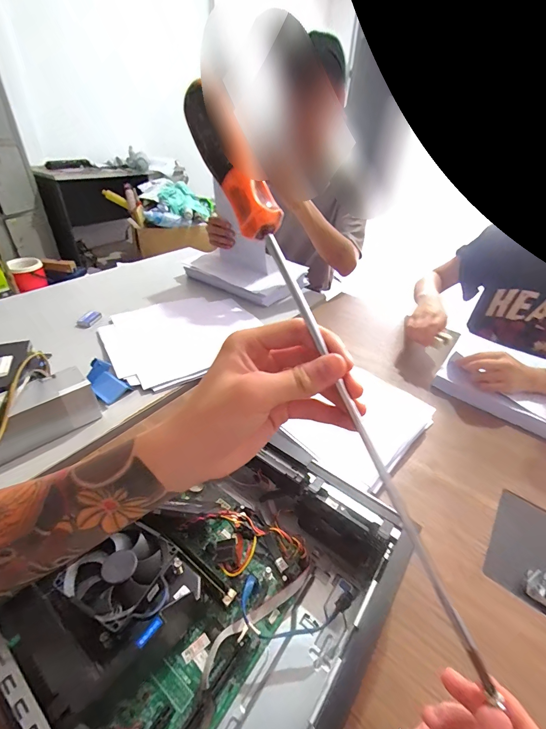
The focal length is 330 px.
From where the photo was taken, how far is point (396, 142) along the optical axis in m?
1.034

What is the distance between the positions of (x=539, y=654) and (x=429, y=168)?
123.4 centimetres

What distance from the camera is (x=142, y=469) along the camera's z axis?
0.684ft

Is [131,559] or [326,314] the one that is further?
[326,314]

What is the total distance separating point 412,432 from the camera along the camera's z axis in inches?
20.59

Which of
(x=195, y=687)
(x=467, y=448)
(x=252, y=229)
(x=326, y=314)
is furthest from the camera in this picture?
(x=326, y=314)

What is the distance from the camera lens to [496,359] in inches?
23.88

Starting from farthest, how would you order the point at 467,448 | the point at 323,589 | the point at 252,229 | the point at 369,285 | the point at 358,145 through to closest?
the point at 369,285, the point at 358,145, the point at 467,448, the point at 323,589, the point at 252,229

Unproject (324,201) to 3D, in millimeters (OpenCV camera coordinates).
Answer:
(175, -547, 1119)

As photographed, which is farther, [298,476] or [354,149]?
[354,149]

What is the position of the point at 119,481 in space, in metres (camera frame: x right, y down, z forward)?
(-0.099, 0.075, 0.209)

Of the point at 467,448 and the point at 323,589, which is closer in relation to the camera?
the point at 323,589

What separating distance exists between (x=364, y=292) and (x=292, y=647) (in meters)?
1.269

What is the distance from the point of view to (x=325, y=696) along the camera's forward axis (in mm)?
235

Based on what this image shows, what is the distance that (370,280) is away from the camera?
4.472 feet

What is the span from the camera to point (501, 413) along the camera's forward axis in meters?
0.603

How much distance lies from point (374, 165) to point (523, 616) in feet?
3.852

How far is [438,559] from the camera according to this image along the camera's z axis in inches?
15.69

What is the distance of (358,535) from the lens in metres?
0.378

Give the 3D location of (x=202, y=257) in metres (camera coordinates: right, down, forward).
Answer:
(-0.225, -0.340, 1.050)

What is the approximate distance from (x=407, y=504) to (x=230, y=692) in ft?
0.962

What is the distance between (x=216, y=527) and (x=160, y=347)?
57.1cm

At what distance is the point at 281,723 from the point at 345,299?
909 mm
